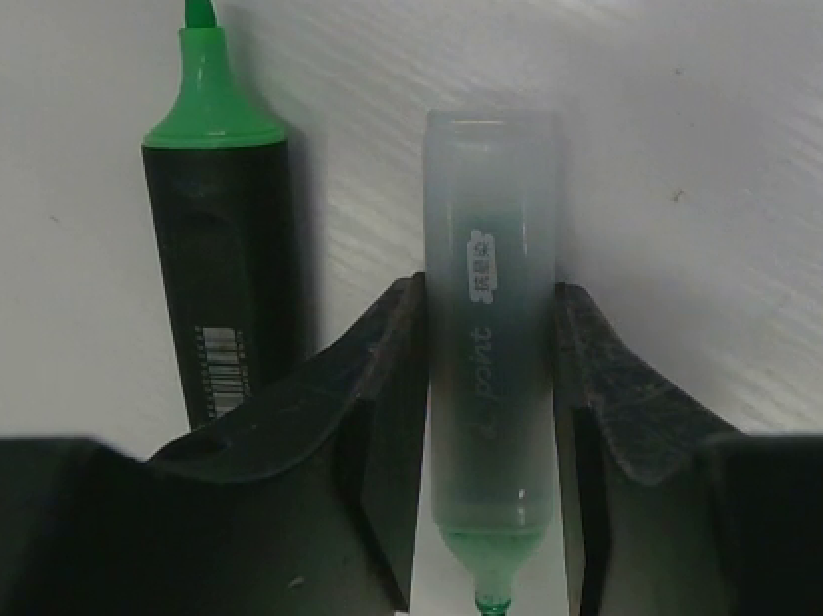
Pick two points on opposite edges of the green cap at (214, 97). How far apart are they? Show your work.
Real size: about 2.6 cm
Opposite edges: (214, 8), (214, 148)
Size in pixels = 148 - 8 = 140 px
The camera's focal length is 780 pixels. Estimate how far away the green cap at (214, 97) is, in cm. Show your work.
Depth = focal length * real size / size in pixels = 780 * 2.6 / 140 = 14.5 cm
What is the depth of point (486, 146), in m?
0.13
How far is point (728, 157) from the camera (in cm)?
13.9
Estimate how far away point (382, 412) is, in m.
0.09
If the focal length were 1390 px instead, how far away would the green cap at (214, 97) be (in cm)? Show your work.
Depth = focal length * real size / size in pixels = 1390 * 2.6 / 140 = 25.8 cm
